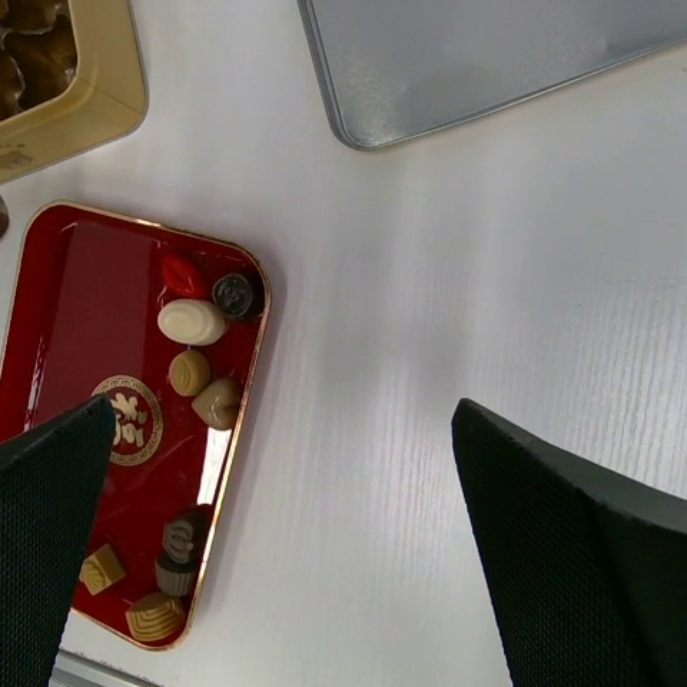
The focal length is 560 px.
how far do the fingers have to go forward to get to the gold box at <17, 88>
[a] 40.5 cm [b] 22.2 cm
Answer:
b
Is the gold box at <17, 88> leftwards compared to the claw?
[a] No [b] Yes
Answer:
b
